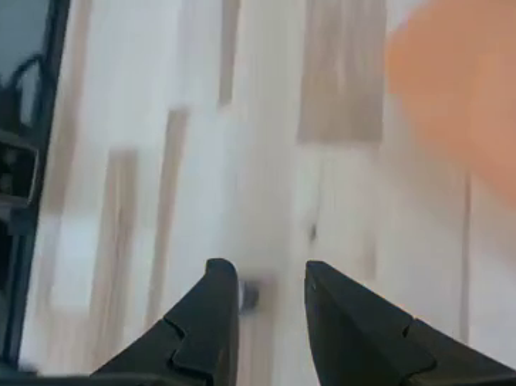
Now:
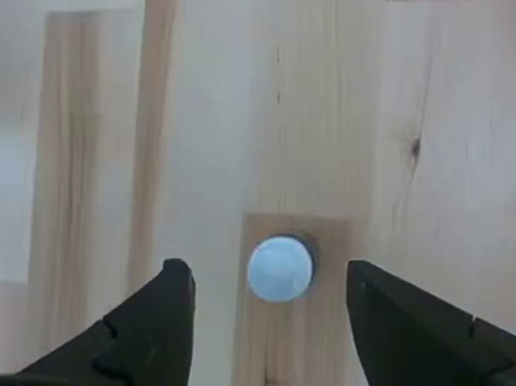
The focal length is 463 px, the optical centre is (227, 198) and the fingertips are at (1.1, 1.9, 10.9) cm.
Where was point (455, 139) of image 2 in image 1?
[335, 227]
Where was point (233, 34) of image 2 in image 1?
[213, 164]
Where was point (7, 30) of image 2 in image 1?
[86, 159]
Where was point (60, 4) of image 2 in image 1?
[117, 145]
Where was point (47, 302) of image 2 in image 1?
[99, 326]
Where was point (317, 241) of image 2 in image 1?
[257, 285]
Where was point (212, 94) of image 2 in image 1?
[200, 199]
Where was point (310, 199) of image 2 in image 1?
[253, 260]
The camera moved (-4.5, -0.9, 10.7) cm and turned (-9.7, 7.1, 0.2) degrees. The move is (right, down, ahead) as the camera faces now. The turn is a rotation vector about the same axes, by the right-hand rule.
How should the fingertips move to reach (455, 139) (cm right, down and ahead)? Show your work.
Same point in image 1: (335, 227)
Lens distortion: small
Corrected for the turn = (335, 227) rotated by (9.7, -7.1, -0.2) degrees = (276, 148)
Disparity in x = 276 - 455 = -179 px
Pixels from centre = 276 - 227 = 49 px
Depth = (focal length * move right - pixels from centre * move ahead) / disparity = (463 * (-4.5) - 49 * 10.7) / (-179) = (-2083.5 - 524.3) / (-179) = -2607.8 / (-179) = 14.6 cm
Right of the camera = (x - centre x) * depth / focal length = (455 - 227) * 14.6 / 463 = 7.2 cm
Down from the camera = (y - centre y) * depth / focal length = (139 - 198) * 14.6 / 463 = -1.9 cm
Offset = (right, down, depth) - fingertips = (7.2, -1.9, 14.6) - (1.1, 1.9, 10.9) = (6.1, -3.8, 3.7) cm
Between the fingers? no
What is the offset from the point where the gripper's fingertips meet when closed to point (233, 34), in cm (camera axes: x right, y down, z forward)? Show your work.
Same point in image 1: (213, 164)
Lens distortion: small
Corrected for the turn = (213, 164) rotated by (9.7, -7.1, -0.2) degrees = (153, 83)
Disparity in x = 153 - 233 = -80 px
Pixels from centre = 153 - 227 = -74 px
Depth = (focal length * move right - pixels from centre * move ahead) / disparity = (463 * (-4.5) - (-74) * 10.7) / (-80) = (-2083.5 - (-791.8)) / (-80) = -1291.7 / (-80) = 16.1 cm
Right of the camera = (x - centre x) * depth / focal length = (233 - 227) * 16.1 / 463 = 0.2 cm
Down from the camera = (y - centre y) * depth / focal length = (34 - 198) * 16.1 / 463 = -5.7 cm
Offset = (right, down, depth) - fingertips = (0.2, -5.7, 16.1) - (1.1, 1.9, 10.9) = (-0.9, -7.6, 5.2) cm
Between the fingers? no
